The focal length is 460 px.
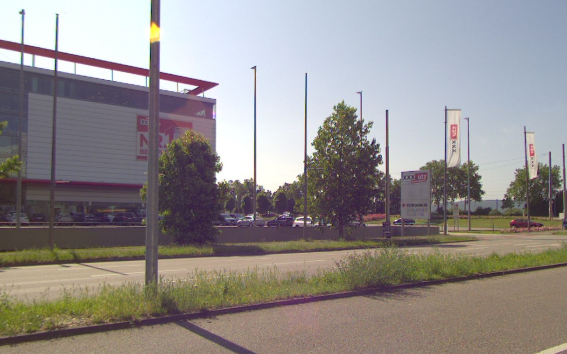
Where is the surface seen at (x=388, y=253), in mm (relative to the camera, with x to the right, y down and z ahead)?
(2093, 1485, 9272)

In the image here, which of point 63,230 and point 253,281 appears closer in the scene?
point 253,281

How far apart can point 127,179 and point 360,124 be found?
53.9 meters

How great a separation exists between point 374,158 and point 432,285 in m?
25.2

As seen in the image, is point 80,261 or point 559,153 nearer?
point 80,261

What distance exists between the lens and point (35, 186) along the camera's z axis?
243 ft

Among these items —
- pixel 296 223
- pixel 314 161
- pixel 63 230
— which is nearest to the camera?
pixel 63 230

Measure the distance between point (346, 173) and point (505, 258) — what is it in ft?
73.1

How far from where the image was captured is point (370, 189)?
113 feet

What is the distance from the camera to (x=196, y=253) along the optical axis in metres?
20.0

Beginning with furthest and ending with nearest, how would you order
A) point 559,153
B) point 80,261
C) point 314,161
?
point 559,153
point 314,161
point 80,261

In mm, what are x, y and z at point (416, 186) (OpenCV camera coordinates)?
(11941, 871, 41932)

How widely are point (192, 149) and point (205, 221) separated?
420 centimetres

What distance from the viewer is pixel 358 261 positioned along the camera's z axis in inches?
340

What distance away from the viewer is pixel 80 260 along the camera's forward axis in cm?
1658

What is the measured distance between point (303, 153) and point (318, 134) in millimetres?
3010

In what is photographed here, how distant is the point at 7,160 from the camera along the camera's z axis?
76.4 feet

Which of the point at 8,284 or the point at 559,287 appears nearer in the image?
the point at 559,287

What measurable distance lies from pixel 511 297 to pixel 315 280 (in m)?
3.36

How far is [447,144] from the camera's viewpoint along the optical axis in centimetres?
4265

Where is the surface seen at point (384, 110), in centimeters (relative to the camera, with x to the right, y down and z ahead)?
(798, -497, 3704)

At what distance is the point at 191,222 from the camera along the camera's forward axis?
88.2 ft

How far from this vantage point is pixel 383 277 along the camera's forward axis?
8929mm
